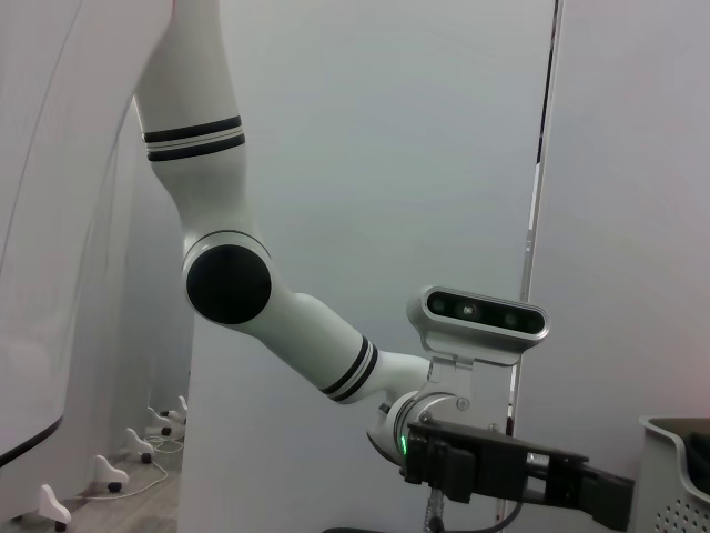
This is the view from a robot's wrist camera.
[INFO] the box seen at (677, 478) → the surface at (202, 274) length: 41.9 cm
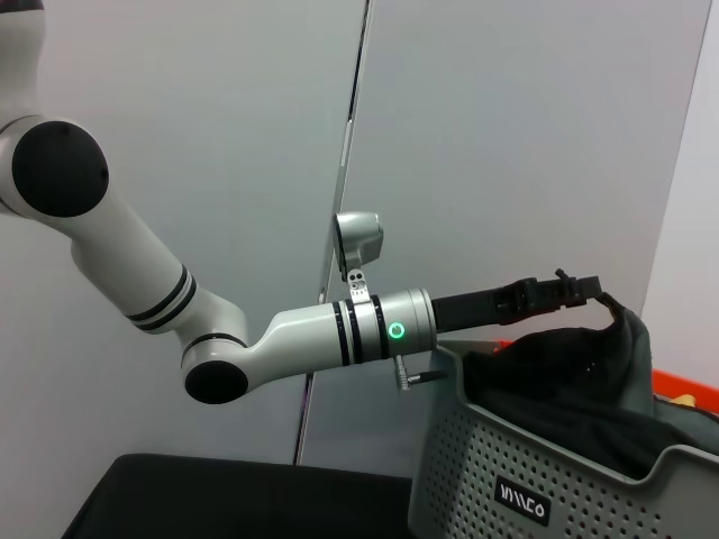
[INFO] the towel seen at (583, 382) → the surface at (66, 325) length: 52.3 cm
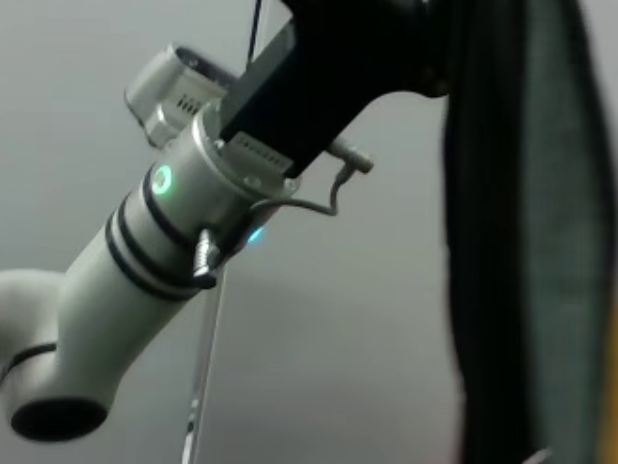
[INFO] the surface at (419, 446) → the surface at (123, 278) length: 33.3 cm
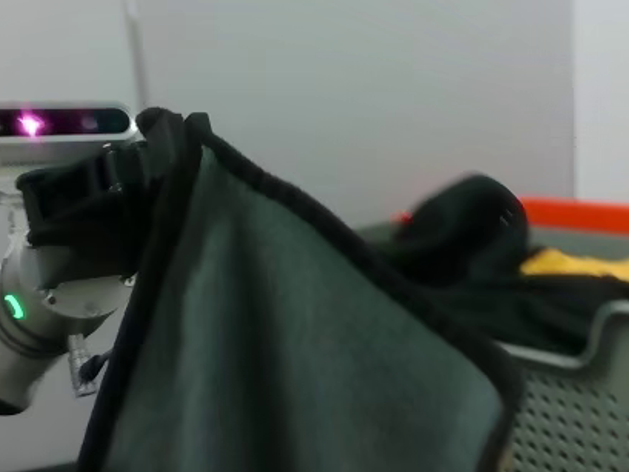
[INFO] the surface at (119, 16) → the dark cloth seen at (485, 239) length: 34.6 cm
